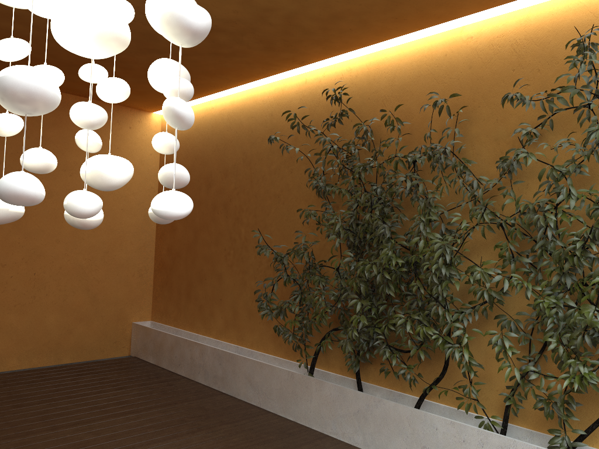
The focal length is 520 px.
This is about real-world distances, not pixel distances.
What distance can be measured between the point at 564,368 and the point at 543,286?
0.44 metres

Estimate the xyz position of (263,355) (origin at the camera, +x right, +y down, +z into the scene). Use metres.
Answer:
(-0.34, 1.23, 4.87)

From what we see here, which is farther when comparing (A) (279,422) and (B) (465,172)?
(A) (279,422)

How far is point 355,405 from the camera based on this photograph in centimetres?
376

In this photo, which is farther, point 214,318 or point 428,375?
point 214,318

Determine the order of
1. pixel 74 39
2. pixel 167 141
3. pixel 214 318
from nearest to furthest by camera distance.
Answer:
pixel 74 39
pixel 167 141
pixel 214 318

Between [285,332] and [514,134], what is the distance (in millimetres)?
2205

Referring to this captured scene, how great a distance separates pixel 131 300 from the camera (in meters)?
6.30

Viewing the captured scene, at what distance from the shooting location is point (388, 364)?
12.7 ft

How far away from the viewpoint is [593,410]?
9.41 ft

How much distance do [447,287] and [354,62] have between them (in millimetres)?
2152

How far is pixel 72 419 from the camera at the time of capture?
403 cm

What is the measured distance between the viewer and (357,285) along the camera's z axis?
346 centimetres

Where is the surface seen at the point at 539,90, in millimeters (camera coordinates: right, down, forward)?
(1468, -822, 3178)

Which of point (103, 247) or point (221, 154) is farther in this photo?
point (103, 247)

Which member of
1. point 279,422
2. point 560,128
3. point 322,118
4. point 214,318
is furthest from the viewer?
point 214,318

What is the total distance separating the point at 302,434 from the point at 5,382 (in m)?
3.00

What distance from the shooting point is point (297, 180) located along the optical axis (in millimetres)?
4694

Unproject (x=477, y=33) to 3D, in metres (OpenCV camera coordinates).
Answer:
(1.20, -1.29, 3.50)

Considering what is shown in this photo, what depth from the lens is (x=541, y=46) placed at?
3.18m

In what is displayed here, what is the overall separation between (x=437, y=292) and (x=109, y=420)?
2699mm

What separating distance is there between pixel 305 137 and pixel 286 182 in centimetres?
46

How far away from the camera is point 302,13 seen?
3493 millimetres
